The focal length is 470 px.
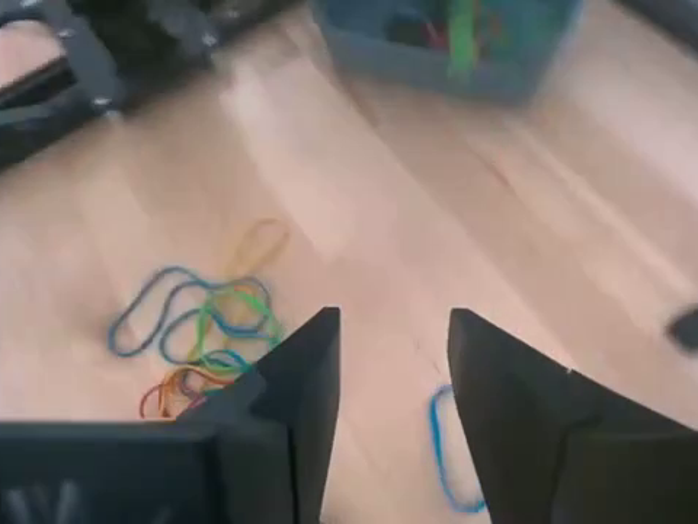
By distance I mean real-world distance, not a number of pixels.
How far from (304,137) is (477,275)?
179 millimetres

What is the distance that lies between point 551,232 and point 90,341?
1.103 feet

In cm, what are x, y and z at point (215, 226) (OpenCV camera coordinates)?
(-10.2, -2.8, 36.4)

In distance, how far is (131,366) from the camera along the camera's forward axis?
327mm

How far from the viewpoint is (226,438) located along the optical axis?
39 millimetres

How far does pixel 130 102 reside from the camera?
41.2cm

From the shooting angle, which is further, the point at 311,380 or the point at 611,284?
the point at 611,284

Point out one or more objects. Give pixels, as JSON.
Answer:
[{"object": "bin", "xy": [445, 45]}]

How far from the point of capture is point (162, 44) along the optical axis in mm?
411

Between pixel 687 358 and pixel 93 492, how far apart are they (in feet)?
1.105

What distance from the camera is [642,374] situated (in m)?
0.284

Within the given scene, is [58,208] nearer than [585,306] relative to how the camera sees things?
No

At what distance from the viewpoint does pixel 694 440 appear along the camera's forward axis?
40mm

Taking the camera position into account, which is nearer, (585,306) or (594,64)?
(585,306)

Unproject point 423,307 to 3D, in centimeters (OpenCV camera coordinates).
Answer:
(5.0, 3.1, 31.8)

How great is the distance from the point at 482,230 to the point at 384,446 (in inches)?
6.28

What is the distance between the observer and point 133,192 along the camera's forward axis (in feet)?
1.272

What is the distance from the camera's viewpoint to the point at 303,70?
41.8 cm
